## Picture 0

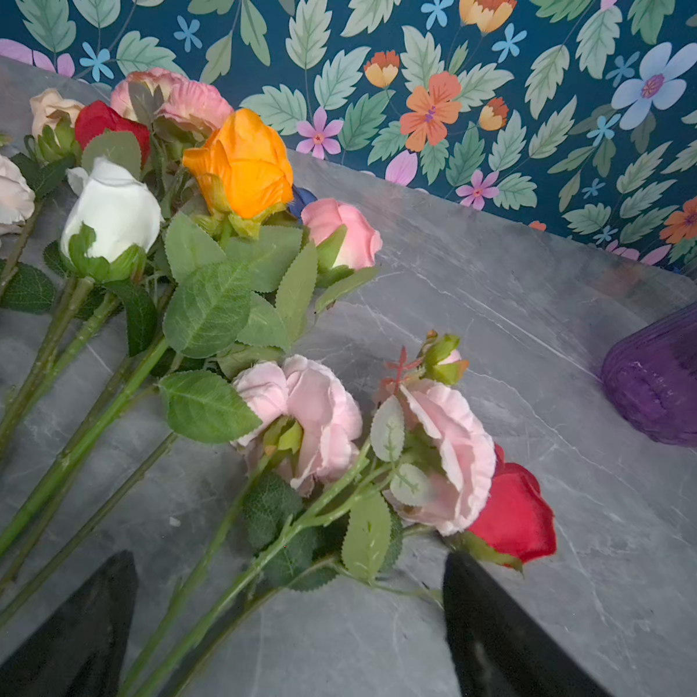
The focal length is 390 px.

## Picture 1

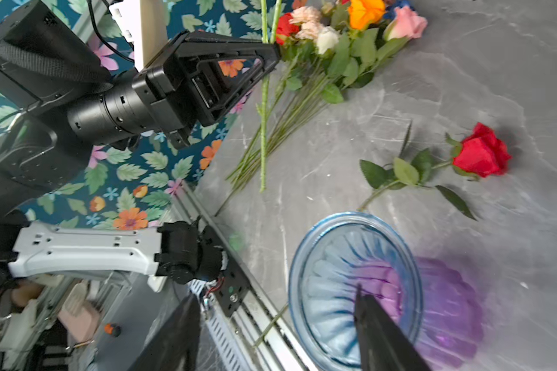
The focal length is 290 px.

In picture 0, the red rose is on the right.
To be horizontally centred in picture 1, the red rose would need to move left.
